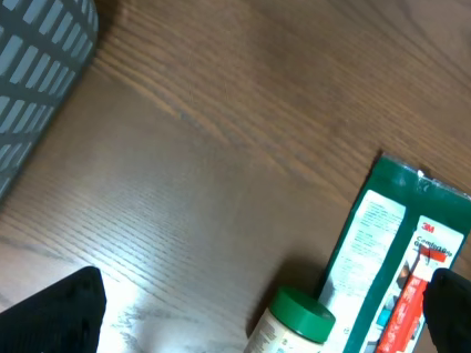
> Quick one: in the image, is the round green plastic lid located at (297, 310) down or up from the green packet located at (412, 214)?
down
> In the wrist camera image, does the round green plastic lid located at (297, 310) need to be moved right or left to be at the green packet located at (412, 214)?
right
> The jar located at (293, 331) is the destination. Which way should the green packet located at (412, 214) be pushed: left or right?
left
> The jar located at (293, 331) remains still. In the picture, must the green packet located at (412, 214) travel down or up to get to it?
down
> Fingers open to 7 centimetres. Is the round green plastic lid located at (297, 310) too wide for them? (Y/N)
N
